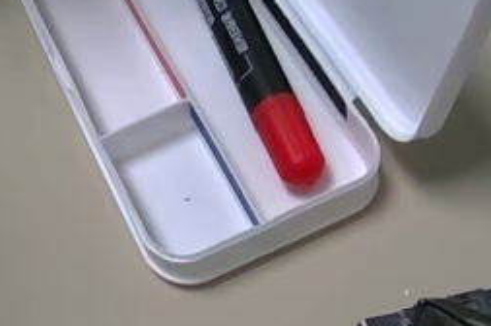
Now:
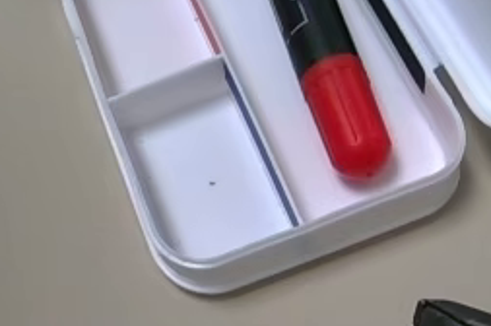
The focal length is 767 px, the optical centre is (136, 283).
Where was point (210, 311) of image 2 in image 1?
[192, 300]
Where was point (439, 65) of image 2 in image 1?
[355, 97]
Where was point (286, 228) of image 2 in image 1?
[248, 227]
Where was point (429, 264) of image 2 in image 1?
[361, 249]
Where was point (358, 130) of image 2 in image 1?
[298, 150]
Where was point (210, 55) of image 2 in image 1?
[177, 99]
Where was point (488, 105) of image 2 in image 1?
[394, 125]
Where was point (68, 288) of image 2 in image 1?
[78, 288]
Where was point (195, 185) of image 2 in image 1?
[173, 200]
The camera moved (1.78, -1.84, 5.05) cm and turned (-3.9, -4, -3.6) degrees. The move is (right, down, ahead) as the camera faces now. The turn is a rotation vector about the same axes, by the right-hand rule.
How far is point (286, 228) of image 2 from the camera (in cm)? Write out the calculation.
Match in image 1: (248, 227)
Lens distortion: small
With the camera's turn undone = (248, 227) rotated by (3.9, 4, 3.6) degrees = (309, 182)
Disparity in y = 182 - 228 = -46 px
Pixels from centre = 182 - 283 = -101 px
Depth = (focal length · move down - pixels from centre · move ahead) / disparity = (767 · (-1.84) - (-101) · 5.05) / (-46) = (-1411.28 - (-510.05)) / (-46) = -901.23 / (-46) = 19.6 cm
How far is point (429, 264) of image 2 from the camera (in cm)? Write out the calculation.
Match in image 1: (361, 249)
Lens distortion: small
With the camera's turn undone = (361, 249) rotated by (3.9, 4, 3.6) degrees = (425, 211)
Disparity in y = 211 - 264 = -53 px
Pixels from centre = 211 - 283 = -72 px
Depth = (focal length · move down - pixels from centre · move ahead) / disparity = (767 · (-1.84) - (-72) · 5.05) / (-53) = (-1411.28 - (-363.6)) / (-53) = -1047.68 / (-53) = 19.8 cm
